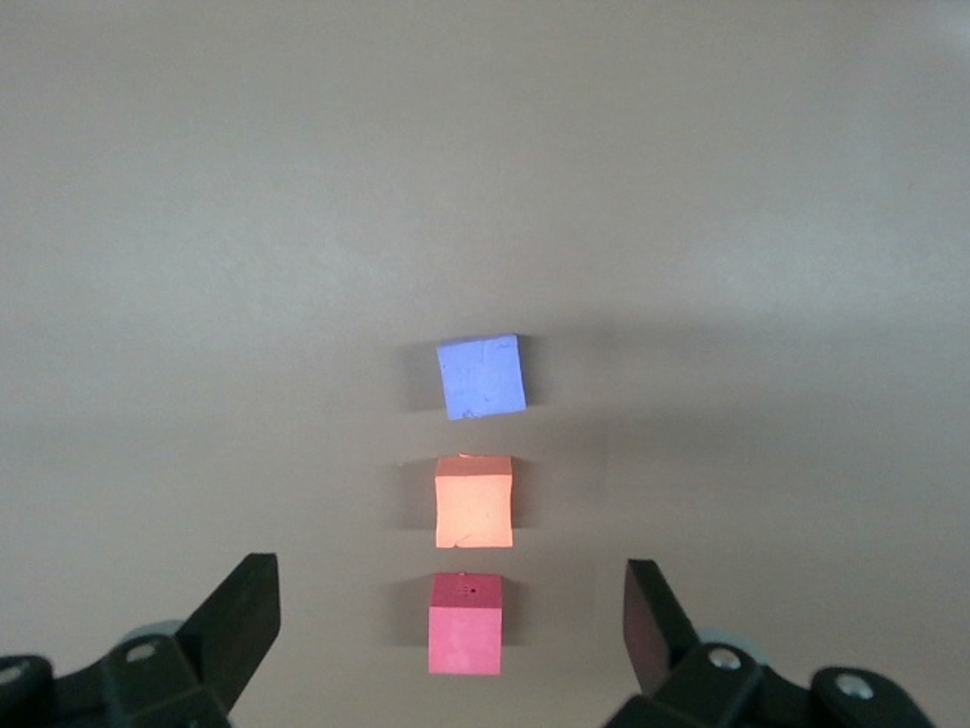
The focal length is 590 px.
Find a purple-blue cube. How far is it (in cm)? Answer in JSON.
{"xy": [482, 376], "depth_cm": 45.6}
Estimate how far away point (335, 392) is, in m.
0.51
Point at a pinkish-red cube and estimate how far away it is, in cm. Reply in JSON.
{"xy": [467, 624], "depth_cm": 48.0}
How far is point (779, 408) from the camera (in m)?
0.52
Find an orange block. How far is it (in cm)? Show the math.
Position in the image: (476, 504)
Edge pixels: (435, 501), (511, 501)
Size in the image = 511 - 435 = 76 px
Physical size ≈ 6.0 cm
Distance = focal length × physical size / size in the image = 590 × 6.0 / 76 = 46.6 cm
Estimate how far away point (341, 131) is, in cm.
48.7
